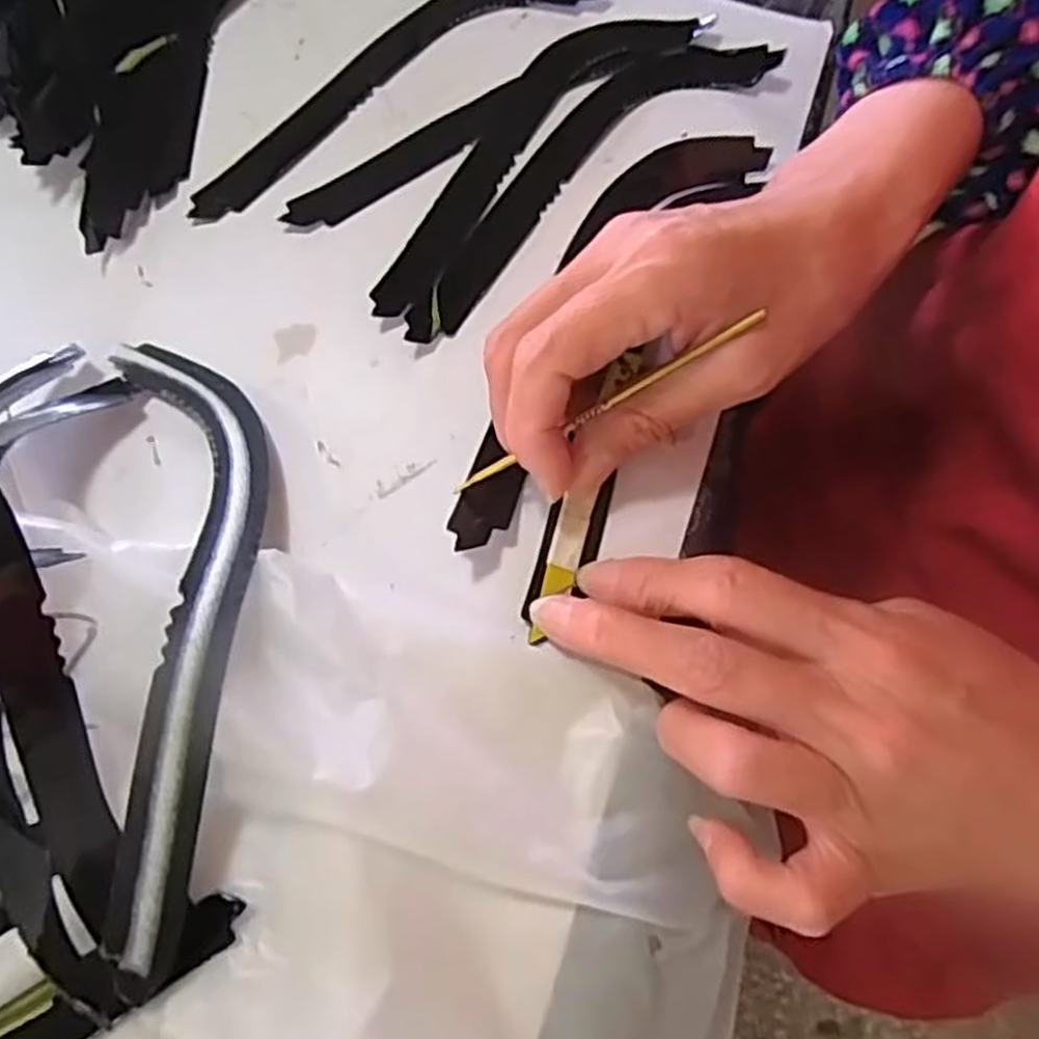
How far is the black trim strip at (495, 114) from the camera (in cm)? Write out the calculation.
Edge pixels: (282, 221), (670, 20)
Physical size ≈ 18.3 cm
Apparent size = √((670 − 282)² + (221 − 20)²) = 437 px
Focal length ≈ 820 px
Distance from the camera = focal length × physical size / apparent size = 820 × 18.3 / 437 = 34.3 cm
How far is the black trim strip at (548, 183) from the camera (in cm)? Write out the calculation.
Edge pixels: (433, 331), (776, 50)
Physical size ≈ 17.7 cm
Apparent size = √((776 − 433)² + (331 − 50)²) = 443 px
Distance from the camera = focal length × physical size / apparent size = 820 × 17.7 / 443 = 32.8 cm
